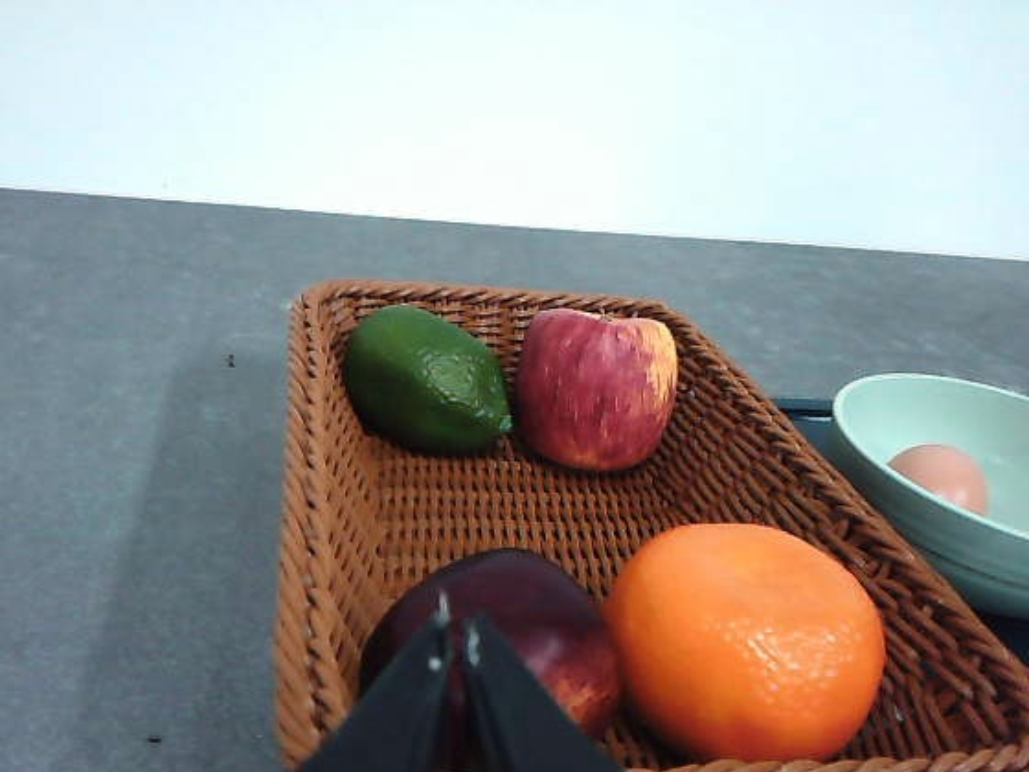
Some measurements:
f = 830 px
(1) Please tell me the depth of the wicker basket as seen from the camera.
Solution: 33.4 cm
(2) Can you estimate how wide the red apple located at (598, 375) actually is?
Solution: 6.8 cm
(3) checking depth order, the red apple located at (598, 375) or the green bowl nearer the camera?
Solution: the red apple
